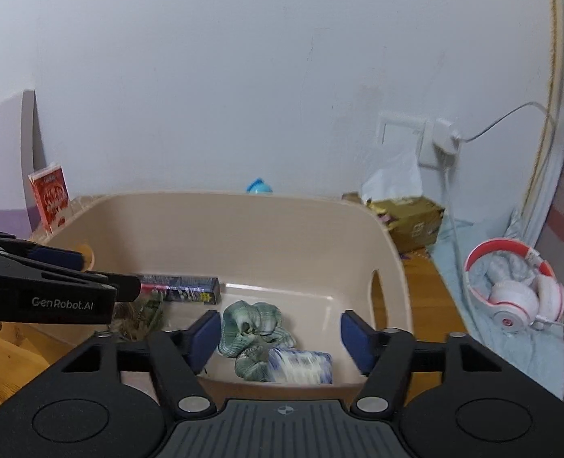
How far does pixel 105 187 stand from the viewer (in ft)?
2.05

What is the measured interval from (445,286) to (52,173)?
2.043 feet

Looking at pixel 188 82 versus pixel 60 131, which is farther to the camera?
pixel 60 131

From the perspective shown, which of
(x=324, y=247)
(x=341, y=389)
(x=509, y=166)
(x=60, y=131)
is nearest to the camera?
(x=341, y=389)

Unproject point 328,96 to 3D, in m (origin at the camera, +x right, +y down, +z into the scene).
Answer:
(0.082, -0.237, 0.500)

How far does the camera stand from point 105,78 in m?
0.50

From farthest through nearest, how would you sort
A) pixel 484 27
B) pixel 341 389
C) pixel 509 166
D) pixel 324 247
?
pixel 509 166 > pixel 484 27 > pixel 324 247 > pixel 341 389

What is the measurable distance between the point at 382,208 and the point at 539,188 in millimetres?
453

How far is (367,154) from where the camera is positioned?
438mm

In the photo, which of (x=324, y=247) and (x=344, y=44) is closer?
(x=324, y=247)

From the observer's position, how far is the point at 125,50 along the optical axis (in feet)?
1.53

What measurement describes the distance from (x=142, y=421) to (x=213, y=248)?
29.0 cm

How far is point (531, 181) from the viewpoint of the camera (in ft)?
1.68

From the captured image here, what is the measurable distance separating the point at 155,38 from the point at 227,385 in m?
0.59

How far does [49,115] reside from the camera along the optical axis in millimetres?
536

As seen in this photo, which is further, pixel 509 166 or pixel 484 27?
pixel 509 166

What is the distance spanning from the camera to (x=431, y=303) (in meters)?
0.33

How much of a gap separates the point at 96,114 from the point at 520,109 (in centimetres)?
90.1

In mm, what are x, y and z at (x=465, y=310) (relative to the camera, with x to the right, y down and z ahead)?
(290, 125, 402)

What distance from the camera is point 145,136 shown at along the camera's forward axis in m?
0.56

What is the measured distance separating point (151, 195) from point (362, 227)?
0.22 m

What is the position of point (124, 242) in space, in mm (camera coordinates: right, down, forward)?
(-189, 14, 329)

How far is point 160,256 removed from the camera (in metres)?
0.34
